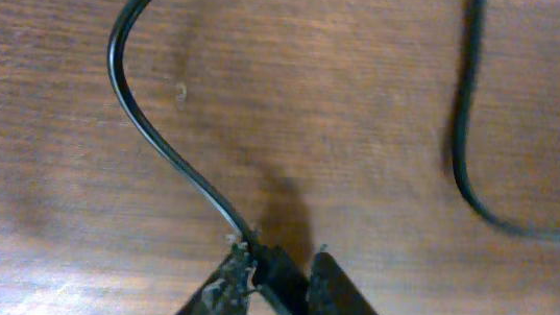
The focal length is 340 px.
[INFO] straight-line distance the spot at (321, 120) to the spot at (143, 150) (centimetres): 5.5
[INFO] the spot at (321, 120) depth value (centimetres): 10.4
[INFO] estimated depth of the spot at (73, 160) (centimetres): 10.4
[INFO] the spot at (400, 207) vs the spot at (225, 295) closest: spot at (225, 295)
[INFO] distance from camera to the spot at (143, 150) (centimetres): 10.4
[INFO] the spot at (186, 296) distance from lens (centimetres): 10.9
